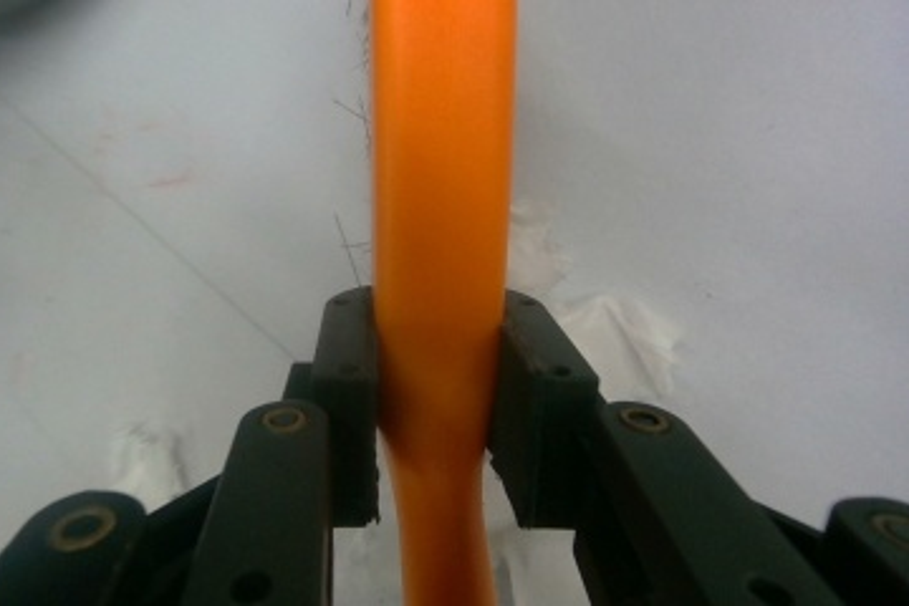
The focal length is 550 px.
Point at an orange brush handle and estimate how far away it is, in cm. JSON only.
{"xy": [443, 39], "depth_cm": 8.0}
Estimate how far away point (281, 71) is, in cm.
19.1
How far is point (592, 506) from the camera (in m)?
0.074
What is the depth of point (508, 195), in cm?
8.9
